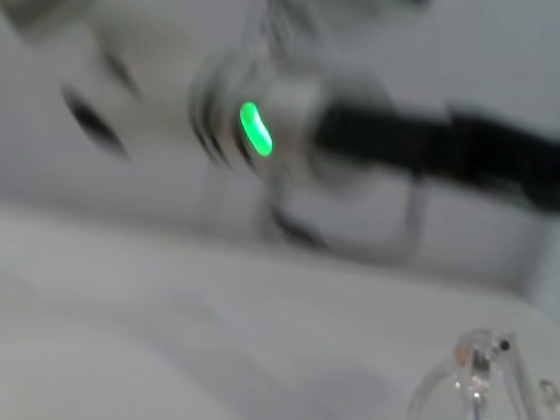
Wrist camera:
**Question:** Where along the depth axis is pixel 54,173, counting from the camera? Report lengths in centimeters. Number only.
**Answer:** 59.1

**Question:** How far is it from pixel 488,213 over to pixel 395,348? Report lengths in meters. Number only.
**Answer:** 0.229

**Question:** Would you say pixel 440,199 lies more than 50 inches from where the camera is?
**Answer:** no

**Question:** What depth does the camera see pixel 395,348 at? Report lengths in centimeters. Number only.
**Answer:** 53.0

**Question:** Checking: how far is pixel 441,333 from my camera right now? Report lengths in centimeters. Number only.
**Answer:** 58.3

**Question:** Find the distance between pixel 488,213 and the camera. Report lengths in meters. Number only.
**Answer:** 0.708

